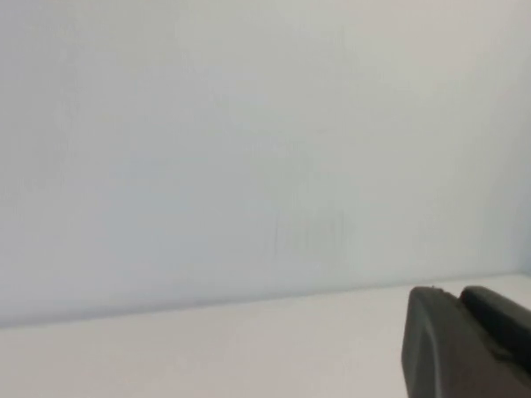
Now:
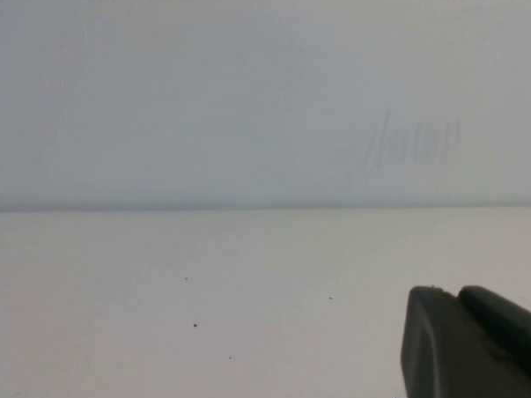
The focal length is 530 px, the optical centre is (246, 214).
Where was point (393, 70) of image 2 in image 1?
[287, 179]
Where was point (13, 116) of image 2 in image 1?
out of view
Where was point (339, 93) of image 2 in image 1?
[241, 202]
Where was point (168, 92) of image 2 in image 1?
[76, 211]
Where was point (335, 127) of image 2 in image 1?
[240, 232]
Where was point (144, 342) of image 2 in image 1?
out of view
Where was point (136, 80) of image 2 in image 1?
[42, 203]
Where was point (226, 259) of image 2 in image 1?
[140, 377]
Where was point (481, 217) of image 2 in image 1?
[378, 305]
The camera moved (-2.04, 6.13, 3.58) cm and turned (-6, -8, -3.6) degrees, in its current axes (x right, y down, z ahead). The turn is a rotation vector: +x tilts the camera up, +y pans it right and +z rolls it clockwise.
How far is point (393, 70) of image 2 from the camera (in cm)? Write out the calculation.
In image 1: (287, 179)
Lens distortion: small
Without the rotation = (287, 179) rotated by (6, 8, 3.6) degrees = (368, 126)
Disparity in y = 126 - 70 = 56 px
Pixels from centre = 126 - 214 = -88 px
Depth = (focal length × move down - pixels from centre × move ahead) / disparity = (530 × 6.13 - (-88) × 3.58) / 56 = (3248.9 - (-315.04)) / 56 = 3563.94 / 56 = 63.6 cm
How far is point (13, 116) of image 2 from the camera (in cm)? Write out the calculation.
In image 1: out of view, so can't triangulate
Depth ≈ 61.2 cm
